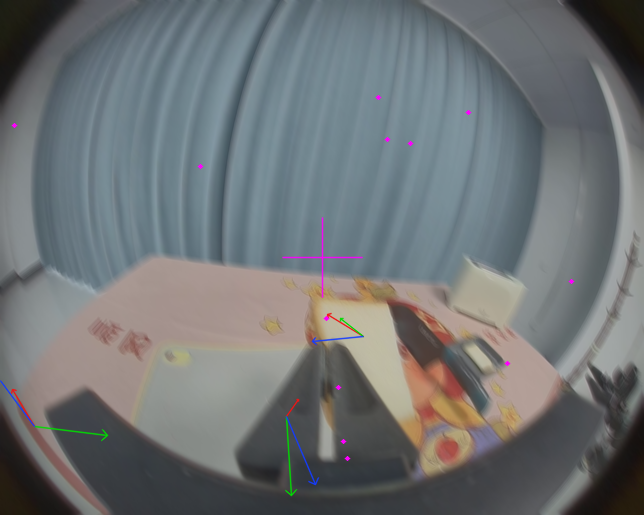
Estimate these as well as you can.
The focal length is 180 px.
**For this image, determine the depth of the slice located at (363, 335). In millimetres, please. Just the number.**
94

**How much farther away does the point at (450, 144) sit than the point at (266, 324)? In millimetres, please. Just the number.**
596

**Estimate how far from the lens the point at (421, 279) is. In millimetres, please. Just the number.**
1294

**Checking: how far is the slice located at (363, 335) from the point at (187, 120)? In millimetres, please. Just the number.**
1198

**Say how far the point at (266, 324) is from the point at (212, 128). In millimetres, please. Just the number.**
985

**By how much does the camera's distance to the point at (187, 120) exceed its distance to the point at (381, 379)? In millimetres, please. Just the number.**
550

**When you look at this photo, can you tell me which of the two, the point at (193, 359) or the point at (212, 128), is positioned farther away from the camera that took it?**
point at (212, 128)

